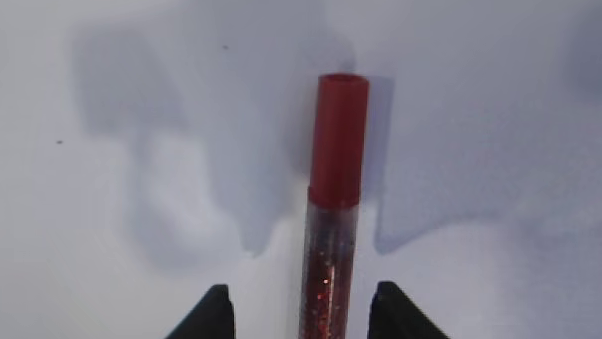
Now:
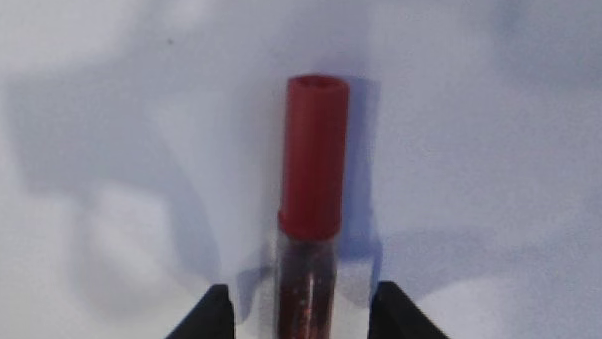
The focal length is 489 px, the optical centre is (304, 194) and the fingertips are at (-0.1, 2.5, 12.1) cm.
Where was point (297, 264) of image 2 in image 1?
[323, 229]
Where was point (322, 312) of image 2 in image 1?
[344, 272]
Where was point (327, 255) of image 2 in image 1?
[349, 222]
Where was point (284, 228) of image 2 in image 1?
[313, 199]
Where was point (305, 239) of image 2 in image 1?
[330, 208]
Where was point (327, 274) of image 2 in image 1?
[348, 239]
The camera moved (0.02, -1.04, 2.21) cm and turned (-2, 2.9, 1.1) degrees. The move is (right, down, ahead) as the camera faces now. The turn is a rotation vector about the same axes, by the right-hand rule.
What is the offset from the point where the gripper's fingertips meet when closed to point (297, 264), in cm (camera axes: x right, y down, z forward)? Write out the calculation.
Match in image 1: (323, 229)
Lens distortion: small
Without the rotation = (323, 229) rotated by (2, -2.9, -1.1) degrees = (299, 212)
Disparity in y = 212 - 264 = -52 px
Pixels from centre = 212 - 194 = 18 px
Depth = (focal length * move down - pixels from centre * move ahead) / disparity = (489 * (-1.04) - 18 * 2.21) / (-52) = (-508.56 - 39.78) / (-52) = -548.34 / (-52) = 10.5 cm
Right of the camera = (x - centre x) * depth / focal length = (297 - 304) * 10.5 / 489 = -0.2 cm
Down from the camera = (y - centre y) * depth / focal length = (264 - 194) * 10.5 / 489 = 1.5 cm
From the fingertips = (right, down, depth) - fingertips = (-0.2, 1.5, 10.5) - (-0.1, 2.5, 12.1) = (-0.1, -1.0, -1.6) cm
Between the fingers? maybe
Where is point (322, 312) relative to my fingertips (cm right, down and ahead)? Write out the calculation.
Match in image 1: (344, 272)
Lens distortion: small
Without the rotation = (344, 272) rotated by (2, -2.9, -1.1) degrees = (320, 254)
Disparity in y = 254 - 312 = -58 px
Pixels from centre = 254 - 194 = 60 px
Depth = (focal length * move down - pixels from centre * move ahead) / disparity = (489 * (-1.04) - 60 * 2.21) / (-58) = (-508.56 - 132.6) / (-58) = -641.16 / (-58) = 11.1 cm
Right of the camera = (x - centre x) * depth / focal length = (322 - 304) * 11.1 / 489 = 0.4 cm
Down from the camera = (y - centre y) * depth / focal length = (312 - 194) * 11.1 / 489 = 2.7 cm
From the fingertips = (right, down, depth) - fingertips = (0.4, 2.7, 11.1) - (-0.1, 2.5, 12.1) = (0.5, 0.2, -1.0) cm
Between the fingers? yes
